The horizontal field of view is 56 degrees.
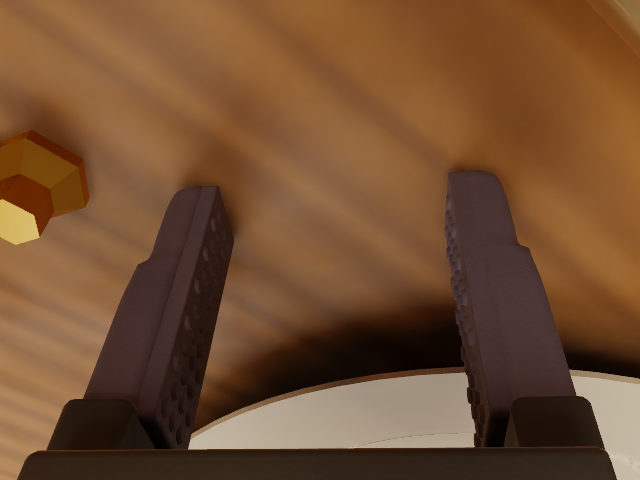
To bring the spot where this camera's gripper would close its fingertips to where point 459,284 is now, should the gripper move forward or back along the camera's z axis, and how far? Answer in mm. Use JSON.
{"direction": "back", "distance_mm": 25}

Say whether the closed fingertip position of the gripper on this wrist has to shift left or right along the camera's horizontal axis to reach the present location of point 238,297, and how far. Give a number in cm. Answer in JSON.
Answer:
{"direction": "left", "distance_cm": 2.4}

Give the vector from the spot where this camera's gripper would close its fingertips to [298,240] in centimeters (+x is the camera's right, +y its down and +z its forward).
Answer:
(-0.8, 0.7, 0.7)

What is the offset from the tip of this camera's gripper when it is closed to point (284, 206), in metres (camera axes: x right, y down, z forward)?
(-0.011, 0.000, 0.001)

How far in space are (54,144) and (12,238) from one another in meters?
0.02

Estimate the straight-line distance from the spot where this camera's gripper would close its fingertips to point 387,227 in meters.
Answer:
0.01

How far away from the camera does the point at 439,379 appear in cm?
14.9

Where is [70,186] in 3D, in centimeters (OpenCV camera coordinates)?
(-5.2, -1.1, 12.3)

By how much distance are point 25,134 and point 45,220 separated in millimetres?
18

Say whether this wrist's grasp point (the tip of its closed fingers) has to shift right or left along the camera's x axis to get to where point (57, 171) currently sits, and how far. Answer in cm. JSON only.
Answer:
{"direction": "left", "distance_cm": 5.6}

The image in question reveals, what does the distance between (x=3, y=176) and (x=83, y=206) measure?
1.7 cm

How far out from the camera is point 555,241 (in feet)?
0.44

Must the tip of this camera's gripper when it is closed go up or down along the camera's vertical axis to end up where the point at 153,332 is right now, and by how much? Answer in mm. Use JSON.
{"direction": "down", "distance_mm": 22}

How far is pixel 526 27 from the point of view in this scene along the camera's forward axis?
10.3cm

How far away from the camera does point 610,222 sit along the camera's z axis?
0.13m

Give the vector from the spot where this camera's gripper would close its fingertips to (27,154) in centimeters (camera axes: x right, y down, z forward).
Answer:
(-6.1, -1.0, -1.2)

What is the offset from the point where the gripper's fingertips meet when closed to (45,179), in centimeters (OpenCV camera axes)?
(-5.8, -0.5, -1.1)

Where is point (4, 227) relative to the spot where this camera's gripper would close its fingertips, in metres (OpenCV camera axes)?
(-0.065, 0.005, -0.013)

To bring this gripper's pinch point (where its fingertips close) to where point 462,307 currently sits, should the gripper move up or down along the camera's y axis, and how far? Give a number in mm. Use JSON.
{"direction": "down", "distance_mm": 19}

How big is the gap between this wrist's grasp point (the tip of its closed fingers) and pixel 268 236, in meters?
0.02
